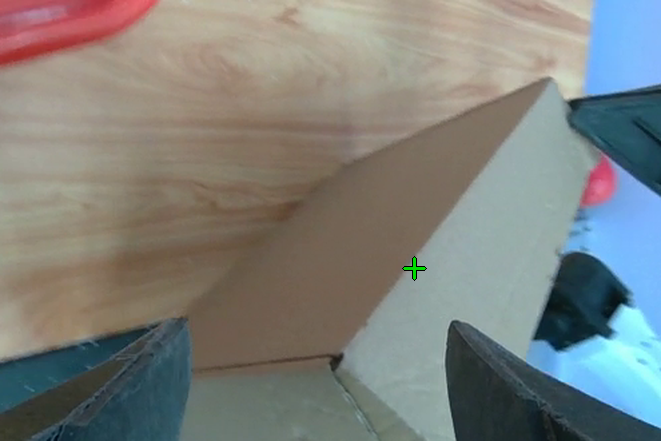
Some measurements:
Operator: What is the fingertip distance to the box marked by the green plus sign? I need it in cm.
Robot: 7.4
